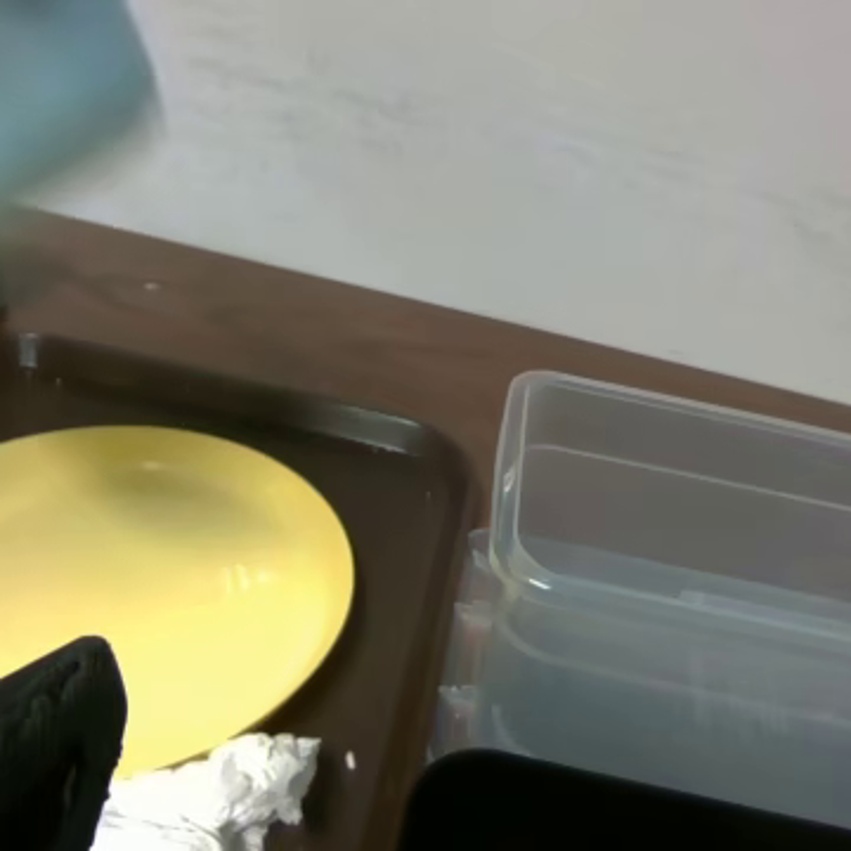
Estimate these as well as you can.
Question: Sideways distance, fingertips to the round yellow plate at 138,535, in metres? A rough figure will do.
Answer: Left by 0.15 metres.

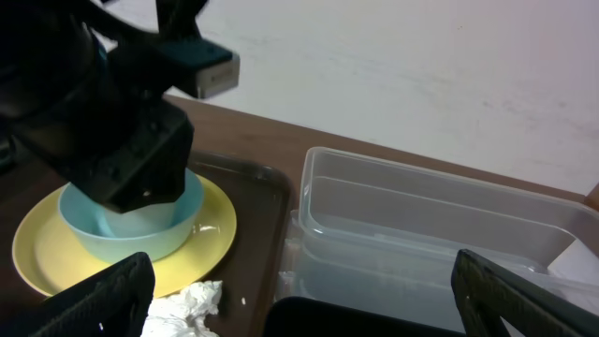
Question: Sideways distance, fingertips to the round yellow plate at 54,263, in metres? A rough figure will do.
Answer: Left by 0.20 metres.

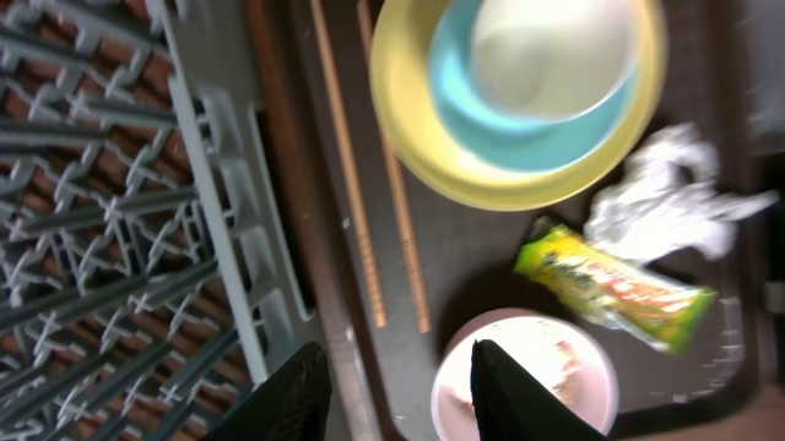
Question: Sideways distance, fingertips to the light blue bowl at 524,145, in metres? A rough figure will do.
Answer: Right by 0.09 metres.

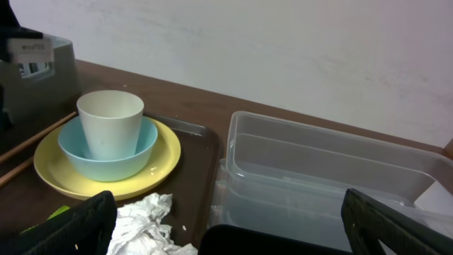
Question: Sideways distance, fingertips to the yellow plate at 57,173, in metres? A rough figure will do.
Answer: Left by 0.21 metres.

